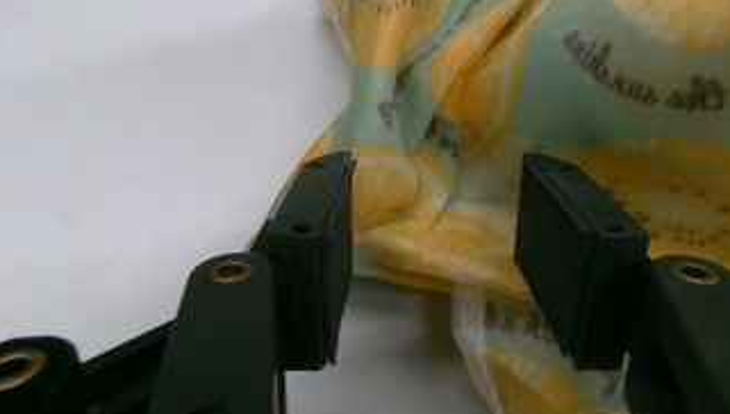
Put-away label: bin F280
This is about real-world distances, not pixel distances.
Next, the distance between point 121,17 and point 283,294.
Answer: Approx. 18.0 centimetres
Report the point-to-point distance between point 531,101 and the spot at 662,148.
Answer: Approx. 2.8 centimetres
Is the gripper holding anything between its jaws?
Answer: The jaws are open and don't appear to be gripping anything, though patterned material lies just beyond them.
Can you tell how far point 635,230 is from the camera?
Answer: Approx. 7.3 centimetres
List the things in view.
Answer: Black gripper jaws, fruit-print material, white surface
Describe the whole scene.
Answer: Two black gripper jaws are open in front of a crumpled, thin material printed with yellow fruit slices and dark lettering on a pale green background. The material lies on the right side of the view, and a plain white surface fills the left.
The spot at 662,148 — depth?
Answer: Approx. 9.5 centimetres
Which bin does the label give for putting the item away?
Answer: The label gives bin F280.
